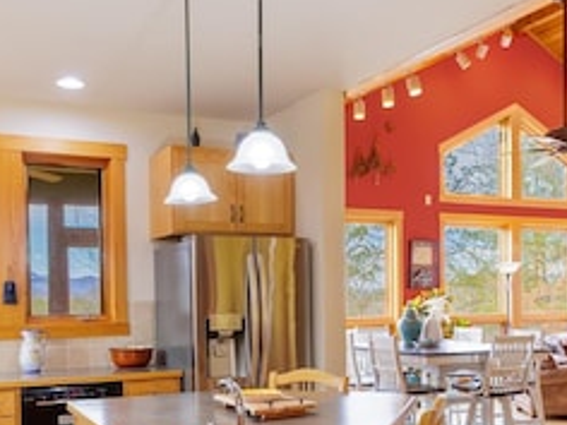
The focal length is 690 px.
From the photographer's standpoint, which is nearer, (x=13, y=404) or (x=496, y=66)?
(x=13, y=404)

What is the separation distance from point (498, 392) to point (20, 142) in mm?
3886

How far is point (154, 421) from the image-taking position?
233cm

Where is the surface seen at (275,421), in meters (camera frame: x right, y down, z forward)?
(-0.03, 0.76, 2.39)

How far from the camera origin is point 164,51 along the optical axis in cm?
375

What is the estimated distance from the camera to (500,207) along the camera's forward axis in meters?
9.03

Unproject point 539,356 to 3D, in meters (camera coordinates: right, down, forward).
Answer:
(2.52, 1.46, 6.85)

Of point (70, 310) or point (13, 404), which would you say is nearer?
point (13, 404)

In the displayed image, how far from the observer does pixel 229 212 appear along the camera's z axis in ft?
14.9

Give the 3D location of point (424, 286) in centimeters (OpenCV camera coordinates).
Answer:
(164, 92, 819)

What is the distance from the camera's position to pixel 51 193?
15.2 ft

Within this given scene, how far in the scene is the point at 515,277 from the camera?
9.04 m

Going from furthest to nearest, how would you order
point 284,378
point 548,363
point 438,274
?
point 438,274, point 548,363, point 284,378

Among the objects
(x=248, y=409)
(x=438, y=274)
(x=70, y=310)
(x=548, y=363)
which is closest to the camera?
(x=248, y=409)

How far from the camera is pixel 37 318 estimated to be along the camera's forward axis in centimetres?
443

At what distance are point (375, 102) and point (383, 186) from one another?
95 cm

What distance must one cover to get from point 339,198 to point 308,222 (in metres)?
0.28

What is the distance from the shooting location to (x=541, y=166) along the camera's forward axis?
9.51 metres

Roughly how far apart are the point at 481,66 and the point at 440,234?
2180mm

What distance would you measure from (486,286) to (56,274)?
596 centimetres

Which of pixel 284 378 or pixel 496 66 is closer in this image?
pixel 284 378

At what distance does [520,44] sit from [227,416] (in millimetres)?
8277

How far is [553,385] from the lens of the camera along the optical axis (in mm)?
7045
